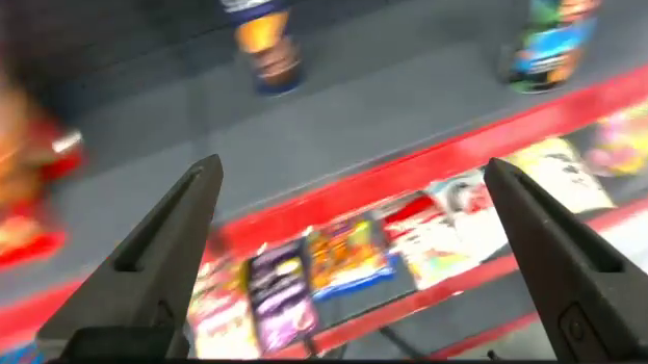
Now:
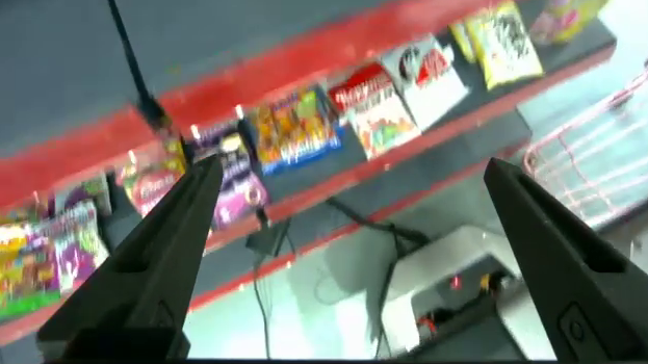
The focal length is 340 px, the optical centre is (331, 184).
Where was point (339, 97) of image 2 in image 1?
[390, 227]
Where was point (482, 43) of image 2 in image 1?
[534, 176]
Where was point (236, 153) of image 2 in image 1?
[289, 278]
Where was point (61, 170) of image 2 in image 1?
hidden
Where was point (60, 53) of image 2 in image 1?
[159, 191]
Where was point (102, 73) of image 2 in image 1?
hidden
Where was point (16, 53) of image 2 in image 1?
[131, 192]
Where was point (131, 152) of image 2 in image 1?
hidden
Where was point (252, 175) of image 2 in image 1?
[303, 299]
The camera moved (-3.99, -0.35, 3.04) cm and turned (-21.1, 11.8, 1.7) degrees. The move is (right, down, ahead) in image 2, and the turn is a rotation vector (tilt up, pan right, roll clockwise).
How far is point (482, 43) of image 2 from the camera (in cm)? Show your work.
Match in image 1: (534, 176)
Lens distortion: small
Without the rotation = (534, 176) rotated by (21.1, -11.8, -1.7) degrees = (457, 45)
Disparity in x = 457 - 482 = -25 px
Pixels from centre = 457 - 331 = 126 px
Depth = (focal length * move right - pixels from centre * move ahead) / disparity = (340 * (-3.99) - 126 * 3.04) / (-25) = (-1356.6 - 383.04) / (-25) = -1739.64 / (-25) = 69.6 cm
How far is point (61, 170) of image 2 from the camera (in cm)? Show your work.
Match in image 1: hidden, so can't triangulate
Depth ≈ 26.3 cm
